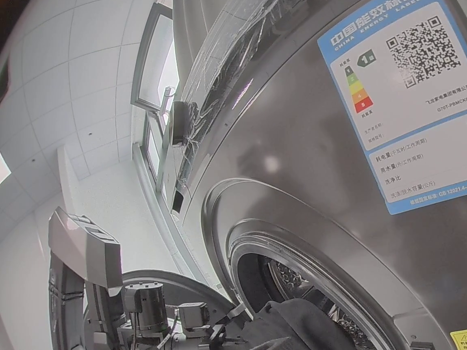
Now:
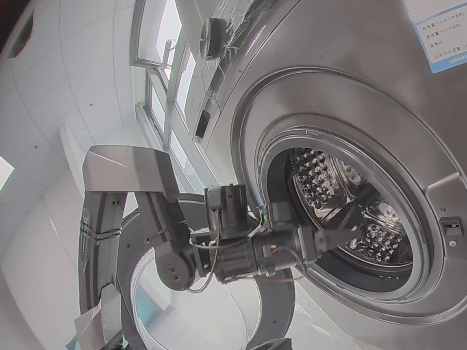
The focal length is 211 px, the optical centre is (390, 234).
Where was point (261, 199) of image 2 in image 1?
[234, 285]
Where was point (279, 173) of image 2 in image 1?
[251, 266]
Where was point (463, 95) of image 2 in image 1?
[428, 241]
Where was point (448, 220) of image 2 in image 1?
[420, 345]
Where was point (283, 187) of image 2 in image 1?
[256, 278]
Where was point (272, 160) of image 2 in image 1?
[240, 257]
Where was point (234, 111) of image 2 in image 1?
[203, 201]
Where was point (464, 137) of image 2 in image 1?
[430, 282]
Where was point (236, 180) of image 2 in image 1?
[210, 262]
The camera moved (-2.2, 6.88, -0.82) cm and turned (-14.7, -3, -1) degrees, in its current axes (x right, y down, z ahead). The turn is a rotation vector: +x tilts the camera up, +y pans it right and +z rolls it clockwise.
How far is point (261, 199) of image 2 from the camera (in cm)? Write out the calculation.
In image 1: (234, 285)
Lens distortion: too large to triangulate
Depth ≈ 37.1 cm
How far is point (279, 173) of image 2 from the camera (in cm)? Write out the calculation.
In image 1: (251, 266)
Lens distortion: too large to triangulate
Depth ≈ 33.3 cm
